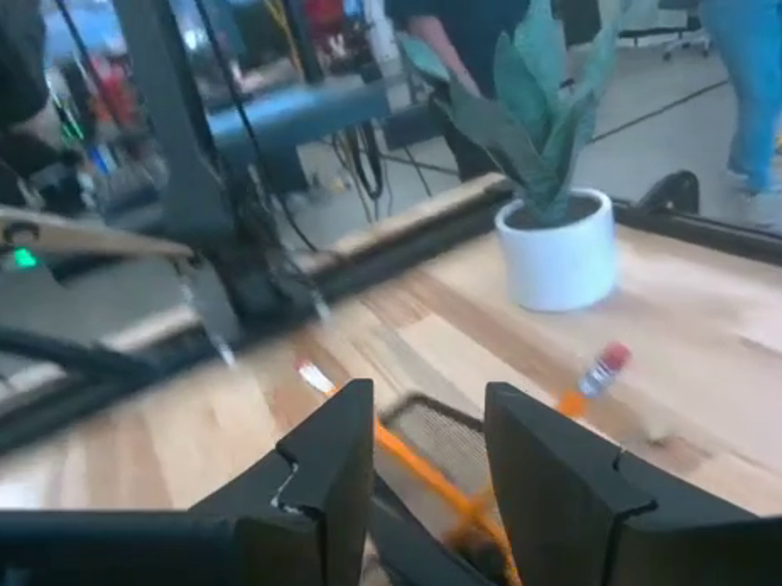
**Question:** In top-left-origin pixel coordinates, would checking whether the y of the potted plant @ column 551, row 169 exceeds the y of the orange pencil @ column 443, row 483 return true?
**Answer:** No

**Question:** If the gripper traveled in a straight line from the camera to each object, which trip would be shorter, the orange pencil @ column 443, row 483 or the potted plant @ column 551, row 169?
**Answer:** The orange pencil

**Question:** At a constant speed, which of the potted plant @ column 551, row 169 or the orange pencil @ column 443, row 483 would the camera reach sooner if heading straight for it?
**Answer:** The orange pencil

**Question:** Which of the potted plant @ column 551, row 169 or the orange pencil @ column 443, row 483 survives longer if the picture is cropped upward from its bottom?
**Answer:** The potted plant

**Question:** Would you need to subtract from the potted plant @ column 551, row 169's x-coordinate to reach the centre's x?
**Answer:** Yes

